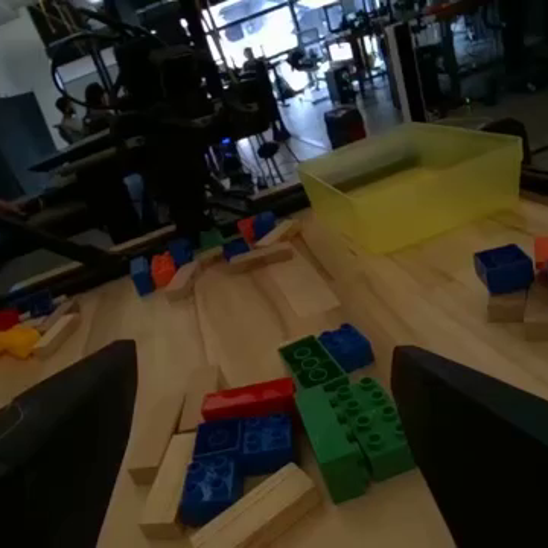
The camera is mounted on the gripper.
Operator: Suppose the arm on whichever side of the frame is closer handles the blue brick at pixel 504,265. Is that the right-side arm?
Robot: yes
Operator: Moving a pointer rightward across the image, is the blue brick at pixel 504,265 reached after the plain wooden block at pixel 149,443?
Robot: yes
